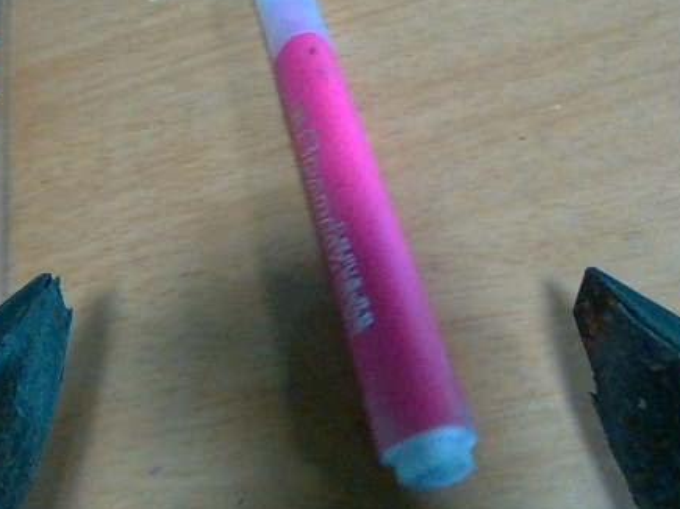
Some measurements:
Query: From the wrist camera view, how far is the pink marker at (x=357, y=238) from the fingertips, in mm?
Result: I estimate 20 mm.
